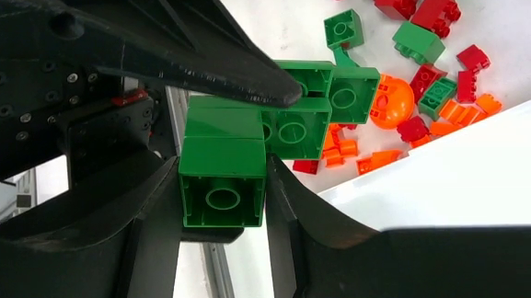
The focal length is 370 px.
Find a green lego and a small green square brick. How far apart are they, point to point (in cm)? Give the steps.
Green lego: pixel (419, 44), depth ~ 30.1 cm
Small green square brick: pixel (313, 75), depth ~ 16.4 cm
Gap across the image ~ 12.4 cm
Depth gap = 30.1 - 16.4 = 13.7 cm
Straight-line distance = sqrt(gap across the image**2 + depth gap**2) = sqrt(12.4**2 + 13.7**2) = 18.5 cm
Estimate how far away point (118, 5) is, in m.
0.140
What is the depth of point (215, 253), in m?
0.042
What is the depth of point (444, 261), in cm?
3.3
